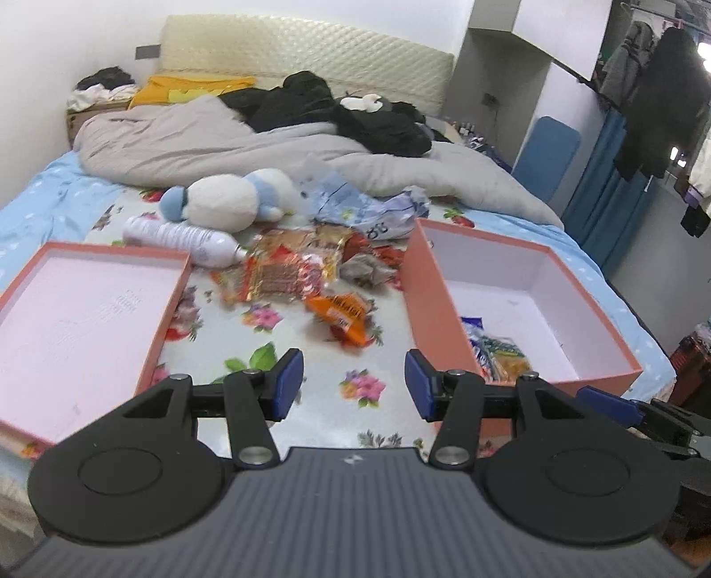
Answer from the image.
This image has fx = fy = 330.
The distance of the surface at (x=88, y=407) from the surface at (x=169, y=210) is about 361 mm.
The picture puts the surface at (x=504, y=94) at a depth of 1911 mm.
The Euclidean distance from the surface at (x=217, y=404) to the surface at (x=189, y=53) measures 2149 mm.
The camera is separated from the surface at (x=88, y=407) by 272 mm.
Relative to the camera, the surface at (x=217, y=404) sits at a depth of 89 mm.
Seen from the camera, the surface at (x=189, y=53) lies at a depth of 1449 mm.
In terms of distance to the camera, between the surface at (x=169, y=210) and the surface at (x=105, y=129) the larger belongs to the surface at (x=105, y=129).
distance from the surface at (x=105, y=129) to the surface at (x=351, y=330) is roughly 1063 mm
